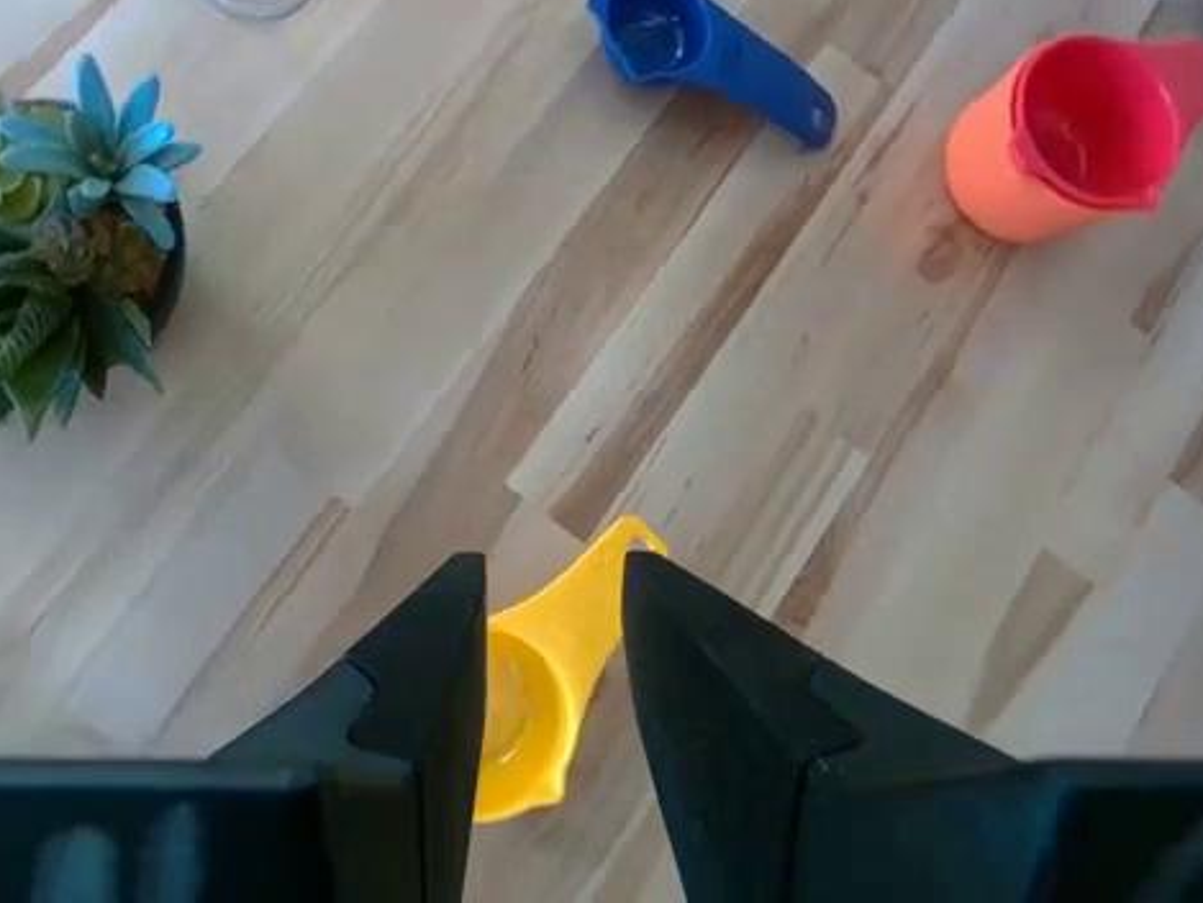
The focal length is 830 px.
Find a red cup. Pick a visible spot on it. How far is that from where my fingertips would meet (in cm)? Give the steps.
Where the fingertips would meet: at (564, 594), depth ~ 11.0 cm
Red cup: at (1086, 121), depth ~ 39.5 cm
Forward = object depth - fingertip depth = 39.5 - 11.0 = 28.5 cm
Right of the fingertips ~ 27.8 cm
Down from the fingertips ~ -17.6 cm
Total distance = sqrt(forward**2 + right**2 + down**2) = sqrt(28.5**2 + 27.8**2 + (-17.6)**2) = 43.5 cm
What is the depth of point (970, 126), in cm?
39.6
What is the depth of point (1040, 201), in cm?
36.8
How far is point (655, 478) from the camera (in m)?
0.37
